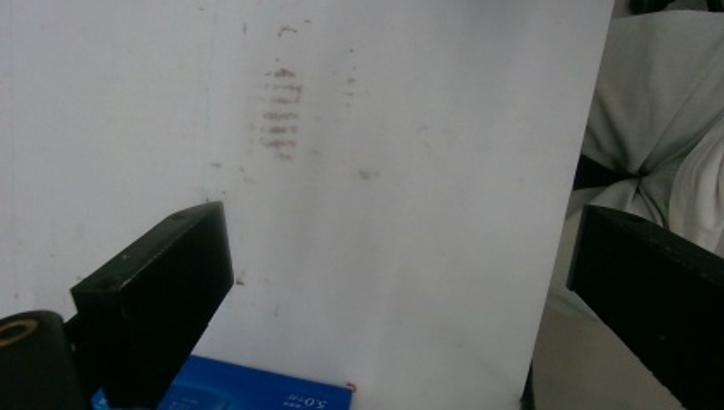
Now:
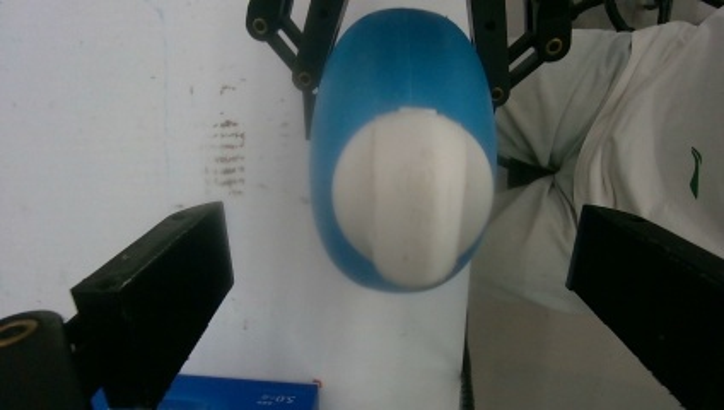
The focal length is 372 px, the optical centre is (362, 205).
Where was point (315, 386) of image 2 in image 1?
[348, 391]
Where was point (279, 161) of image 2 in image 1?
[338, 124]
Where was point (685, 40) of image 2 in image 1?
out of view
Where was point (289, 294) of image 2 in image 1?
[332, 283]
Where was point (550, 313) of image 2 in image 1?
[584, 328]
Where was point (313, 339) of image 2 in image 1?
[353, 337]
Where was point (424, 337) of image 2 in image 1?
[484, 352]
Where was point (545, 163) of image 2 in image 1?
[635, 167]
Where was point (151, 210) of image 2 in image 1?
[183, 167]
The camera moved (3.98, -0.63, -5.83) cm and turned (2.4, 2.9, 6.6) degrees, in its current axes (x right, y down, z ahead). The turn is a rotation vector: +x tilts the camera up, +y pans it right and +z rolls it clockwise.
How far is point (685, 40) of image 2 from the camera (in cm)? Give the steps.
Match in image 1: out of view, so can't triangulate
Depth by eye ~ 41.7 cm
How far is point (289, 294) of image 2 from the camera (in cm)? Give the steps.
Match in image 1: (332, 283)
Lens distortion: small
With the camera's turn undone = (332, 283) rotated by (-2.4, -2.9, -6.6) degrees = (323, 304)
Shift in x = 323 - 289 = 34 px
Pixels from centre = 323 - 362 = -39 px
Depth = (focal length * move right - pixels from centre * move ahead) / shift = (372 * 3.98 - (-39) * (-5.83)) / 34 = (1480.56 - 227.37) / 34 = 1253.19 / 34 = 36.9 cm
